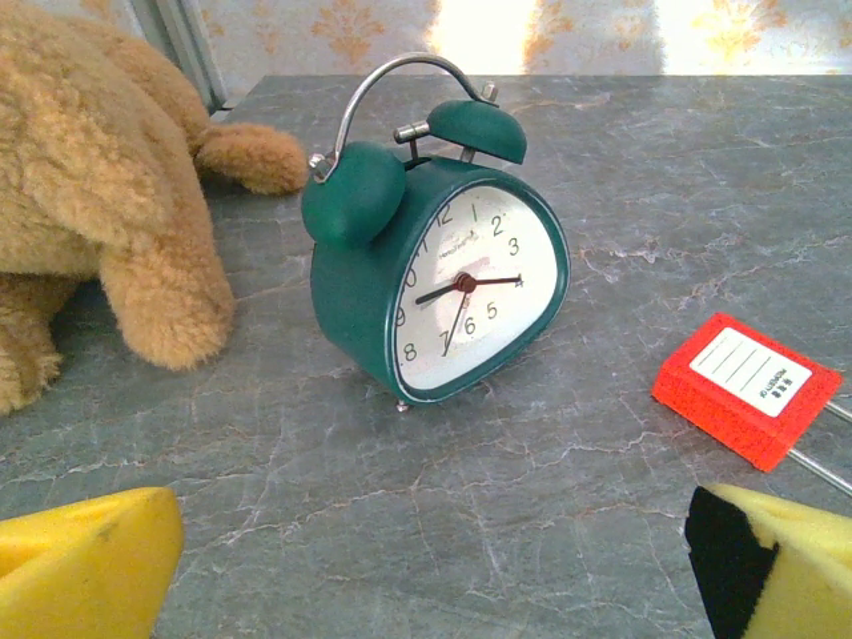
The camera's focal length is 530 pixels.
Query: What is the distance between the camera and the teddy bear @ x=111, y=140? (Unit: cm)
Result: It's roughly 17 cm from the lens.
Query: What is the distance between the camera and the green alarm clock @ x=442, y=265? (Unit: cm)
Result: It's roughly 18 cm from the lens.
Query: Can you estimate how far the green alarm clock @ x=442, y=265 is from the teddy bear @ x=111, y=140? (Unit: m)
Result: approx 0.12 m
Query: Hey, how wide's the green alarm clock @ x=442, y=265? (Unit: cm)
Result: Somewhere near 8 cm.
